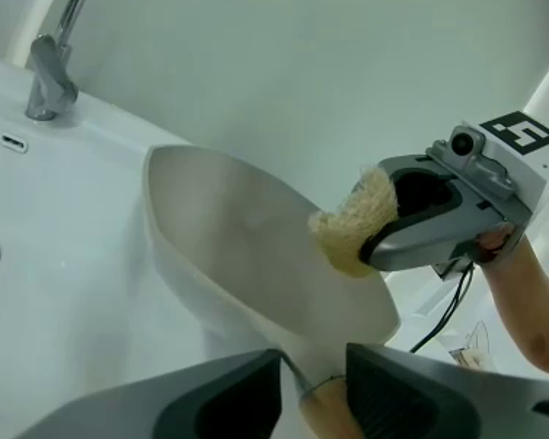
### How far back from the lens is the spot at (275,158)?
About 57.9 centimetres

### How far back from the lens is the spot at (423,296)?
About 109.0 centimetres

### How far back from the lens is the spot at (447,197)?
About 12.8 centimetres

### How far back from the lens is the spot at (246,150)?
About 55.7 centimetres

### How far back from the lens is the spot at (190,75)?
About 44.1 centimetres

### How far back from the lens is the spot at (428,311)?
About 121.5 centimetres

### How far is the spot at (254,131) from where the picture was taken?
About 53.7 centimetres

